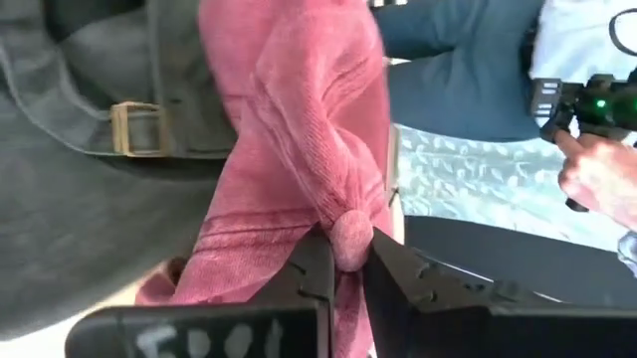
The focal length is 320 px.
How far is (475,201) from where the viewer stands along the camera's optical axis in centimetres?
199.3

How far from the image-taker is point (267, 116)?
0.339ft

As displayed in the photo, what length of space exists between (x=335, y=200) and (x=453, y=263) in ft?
7.745

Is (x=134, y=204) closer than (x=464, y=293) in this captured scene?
No

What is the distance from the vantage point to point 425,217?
2.283m

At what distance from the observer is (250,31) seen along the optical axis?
0.397 ft

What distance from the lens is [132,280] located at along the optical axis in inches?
4.82

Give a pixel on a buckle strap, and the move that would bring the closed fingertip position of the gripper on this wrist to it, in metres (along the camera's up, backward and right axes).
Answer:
(139, 129), offset (0.040, -0.015, -0.081)

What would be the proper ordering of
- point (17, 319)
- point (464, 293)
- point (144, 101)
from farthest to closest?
1. point (144, 101)
2. point (17, 319)
3. point (464, 293)

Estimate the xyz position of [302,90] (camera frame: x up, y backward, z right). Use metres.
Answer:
(0.028, -0.098, -0.006)

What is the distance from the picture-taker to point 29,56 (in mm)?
104

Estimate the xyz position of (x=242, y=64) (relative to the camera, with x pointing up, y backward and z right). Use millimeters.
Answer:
(46, -126, -31)

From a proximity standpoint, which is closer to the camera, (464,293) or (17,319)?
(464,293)

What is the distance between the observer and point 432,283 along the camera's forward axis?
0.066 m

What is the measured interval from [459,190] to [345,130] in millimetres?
2120

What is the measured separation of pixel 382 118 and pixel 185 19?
93 millimetres

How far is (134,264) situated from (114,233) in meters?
0.014

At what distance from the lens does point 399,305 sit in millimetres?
69
